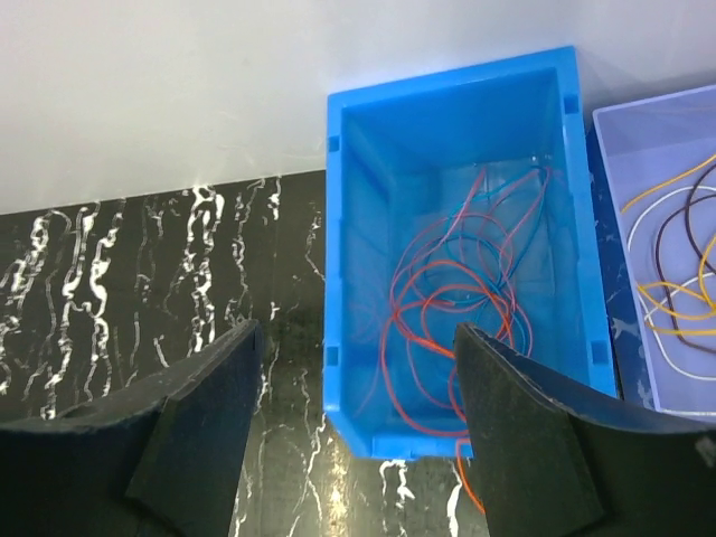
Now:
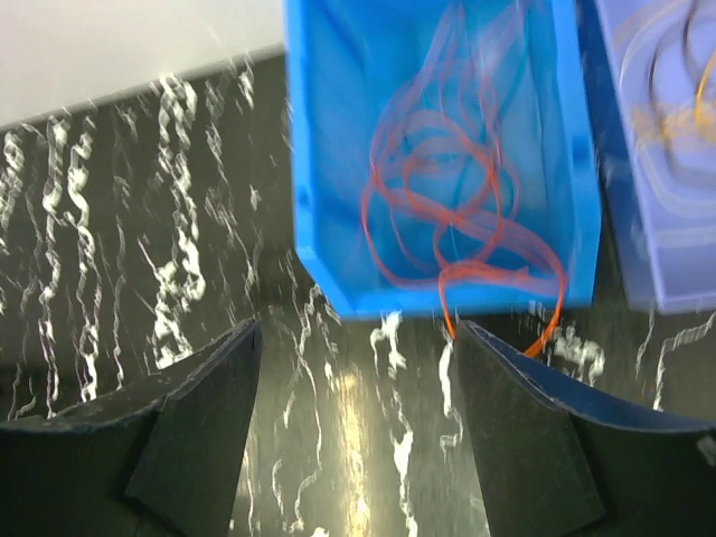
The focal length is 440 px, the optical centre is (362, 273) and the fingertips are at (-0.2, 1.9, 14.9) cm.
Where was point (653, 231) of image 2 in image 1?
[659, 397]
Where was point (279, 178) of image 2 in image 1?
[300, 299]
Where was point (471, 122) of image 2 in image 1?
[489, 268]
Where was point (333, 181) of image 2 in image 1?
[360, 329]
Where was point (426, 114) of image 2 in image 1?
[447, 256]
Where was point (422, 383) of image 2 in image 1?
[429, 517]
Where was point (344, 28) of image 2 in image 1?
[376, 175]
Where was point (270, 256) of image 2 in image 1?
[285, 374]
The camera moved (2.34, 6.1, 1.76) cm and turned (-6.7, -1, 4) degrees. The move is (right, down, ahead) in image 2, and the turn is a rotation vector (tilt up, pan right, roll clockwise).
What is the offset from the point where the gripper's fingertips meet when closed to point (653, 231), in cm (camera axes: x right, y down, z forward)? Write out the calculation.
Same point in image 1: (659, 397)
Lens distortion: small
Without the rotation = (659, 397) rotated by (6.7, 1, -4) degrees = (669, 323)
Shift in y = 323 - 231 = 92 px
Pixels from centre = 323 - 273 = 50 px
Depth = (focal length × move down - pixels from centre × move ahead) / shift = (440 × 6.1 - 50 × 1.76) / 92 = (2684 - 88) / 92 = 2596 / 92 = 28.2 cm
Right of the camera ≈ 19.0 cm
Down from the camera ≈ -2.8 cm
Offset = (right, down, depth) - fingertips = (19.0, -2.8, 28.2) - (-0.2, 1.9, 14.9) = (19.2, -4.7, 13.3) cm
Would the fingertips close on that exact spot? no
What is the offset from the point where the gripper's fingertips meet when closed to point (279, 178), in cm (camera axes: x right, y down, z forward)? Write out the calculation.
Same point in image 1: (300, 299)
Lens distortion: small
Without the rotation = (300, 299) rotated by (6.7, 1, -4) degrees = (308, 252)
Shift in y = 252 - 178 = 74 px
Pixels from centre = 252 - 273 = -21 px
Depth = (focal length × move down - pixels from centre × move ahead) / shift = (440 × 6.1 - (-21) × 1.76) / 74 = (2684 - (-36.96)) / 74 = 2720.96 / 74 = 36.8 cm
Right of the camera = (x - centre x) × depth / focal length = (279 - 362) × 36.8 / 440 = -6.9 cm
Down from the camera = (y - centre y) × depth / focal length = (178 - 273) × 36.8 / 440 = -7.9 cm
Offset = (right, down, depth) - fingertips = (-6.9, -7.9, 36.8) - (-0.2, 1.9, 14.9) = (-6.7, -9.8, 21.9) cm
Would the fingertips close on that exact spot? no
